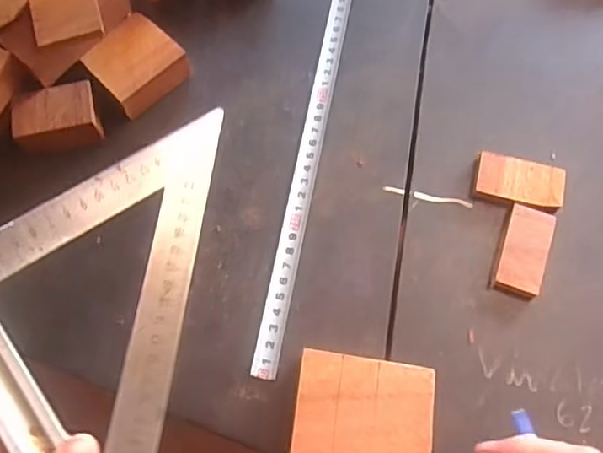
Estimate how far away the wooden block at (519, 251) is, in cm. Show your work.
Edge pixels: (536, 209), (513, 293)
True span ~ 5.5 cm
Span in pixels = sqrt((536 - 513)**2 + (293 - 209)**2) = 87 px
Focal length ~ 590 px
Depth = focal length * true span / span in pixels = 590 * 5.5 / 87 = 37.3 cm
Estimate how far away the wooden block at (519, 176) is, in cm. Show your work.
Edge pixels: (475, 171), (565, 191)
True span ~ 6.1 cm
Span in pixels = sqrt((565 - 475)**2 + (191 - 171)**2) = 92 px
Depth = focal length * true span / span in pixels = 590 * 6.1 / 92 = 39.1 cm
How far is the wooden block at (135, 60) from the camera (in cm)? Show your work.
Edge pixels: (105, 91), (169, 35)
True span ~ 6.2 cm
Span in pixels = sqrt((169 - 105)**2 + (91 - 35)**2) = 85 px
Depth = focal length * true span / span in pixels = 590 * 6.2 / 85 = 43.0 cm
